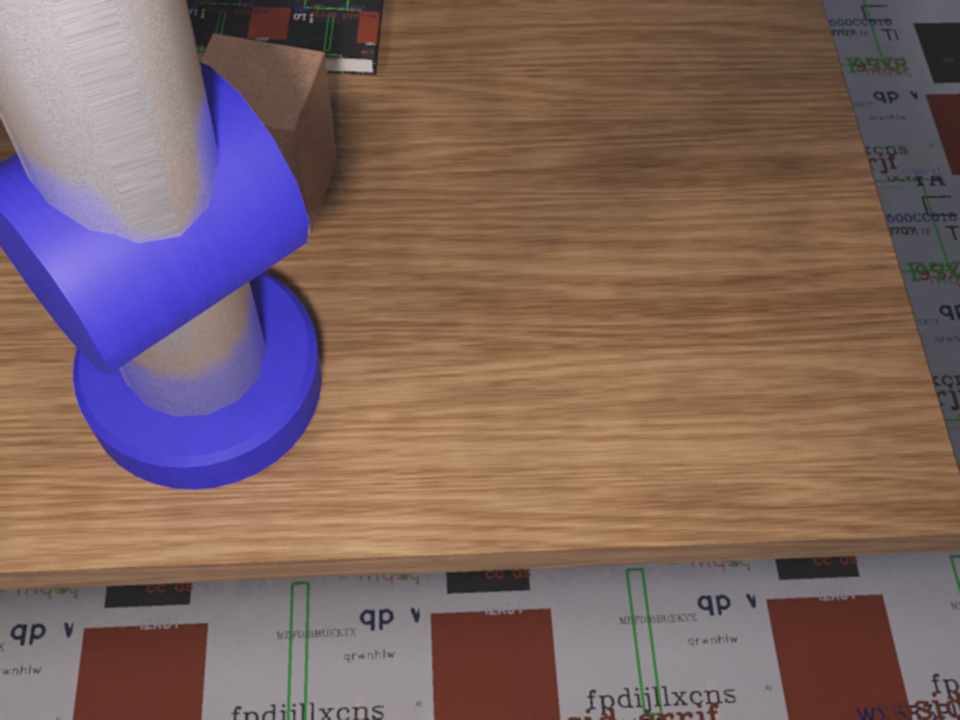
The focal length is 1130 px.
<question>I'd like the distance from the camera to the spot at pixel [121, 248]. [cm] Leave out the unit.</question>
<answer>44.0</answer>
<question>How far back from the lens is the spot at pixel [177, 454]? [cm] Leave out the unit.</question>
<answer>56.0</answer>
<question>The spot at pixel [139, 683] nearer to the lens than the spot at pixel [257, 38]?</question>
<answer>No</answer>
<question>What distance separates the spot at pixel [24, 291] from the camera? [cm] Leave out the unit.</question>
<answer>64.7</answer>
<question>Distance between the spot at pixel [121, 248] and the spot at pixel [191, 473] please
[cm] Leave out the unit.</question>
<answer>16.2</answer>
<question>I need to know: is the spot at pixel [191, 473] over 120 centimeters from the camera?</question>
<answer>No</answer>
